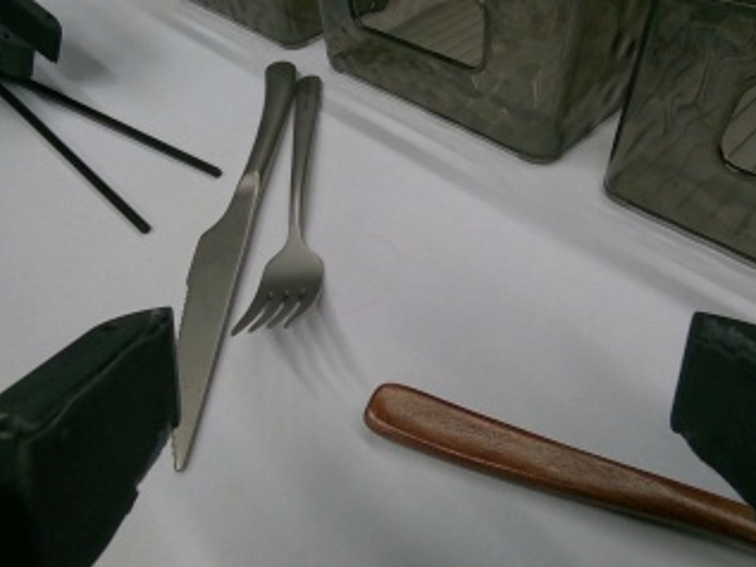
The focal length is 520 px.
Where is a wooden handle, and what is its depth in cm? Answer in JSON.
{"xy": [533, 458], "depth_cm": 13.5}
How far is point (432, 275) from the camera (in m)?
0.185
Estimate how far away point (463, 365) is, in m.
0.160
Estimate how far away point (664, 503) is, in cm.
12.3
